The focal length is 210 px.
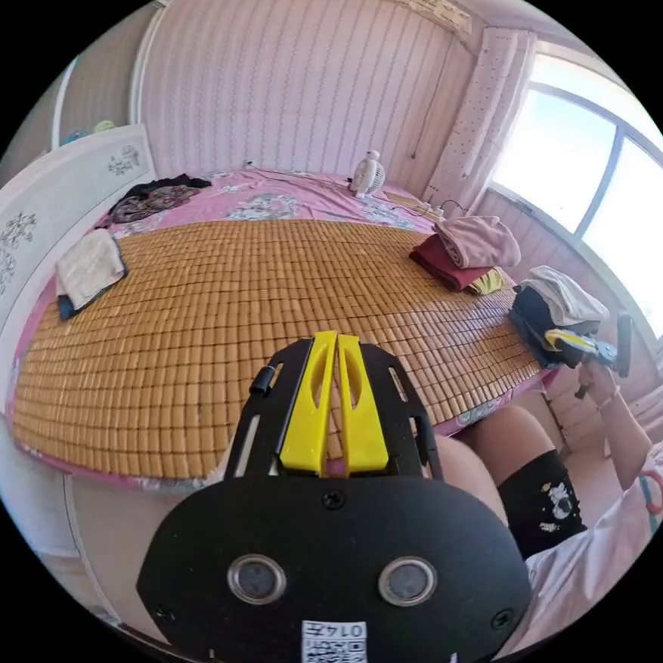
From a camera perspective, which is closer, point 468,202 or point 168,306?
point 168,306

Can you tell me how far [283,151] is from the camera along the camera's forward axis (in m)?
1.401

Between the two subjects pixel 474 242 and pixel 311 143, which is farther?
pixel 311 143

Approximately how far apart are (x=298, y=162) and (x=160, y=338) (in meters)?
1.877

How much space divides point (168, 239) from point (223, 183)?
2.645 feet

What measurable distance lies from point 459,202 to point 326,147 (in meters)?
1.282

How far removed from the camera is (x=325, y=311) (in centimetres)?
51.4

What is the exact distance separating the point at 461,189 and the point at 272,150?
172.6cm

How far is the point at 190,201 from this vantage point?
868 mm

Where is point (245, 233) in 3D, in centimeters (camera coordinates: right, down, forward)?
(-32.0, -36.1, 70.6)

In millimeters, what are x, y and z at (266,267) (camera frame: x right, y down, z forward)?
(-189, -183, 588)

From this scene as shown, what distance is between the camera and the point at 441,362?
18.61 inches

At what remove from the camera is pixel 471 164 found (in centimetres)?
128.4

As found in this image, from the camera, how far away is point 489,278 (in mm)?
758

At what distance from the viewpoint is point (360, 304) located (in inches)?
21.85

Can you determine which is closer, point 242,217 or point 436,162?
point 242,217

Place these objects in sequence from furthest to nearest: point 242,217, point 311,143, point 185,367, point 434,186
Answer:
point 434,186, point 311,143, point 242,217, point 185,367

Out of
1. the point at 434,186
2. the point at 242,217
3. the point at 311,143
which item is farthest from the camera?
the point at 434,186

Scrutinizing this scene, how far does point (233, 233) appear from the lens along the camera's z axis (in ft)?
2.282

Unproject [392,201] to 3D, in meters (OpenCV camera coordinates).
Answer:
(0.435, -0.942, 1.340)

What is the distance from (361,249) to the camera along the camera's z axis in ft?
2.501

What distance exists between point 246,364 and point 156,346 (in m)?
0.217

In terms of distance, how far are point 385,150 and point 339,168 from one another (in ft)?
1.596
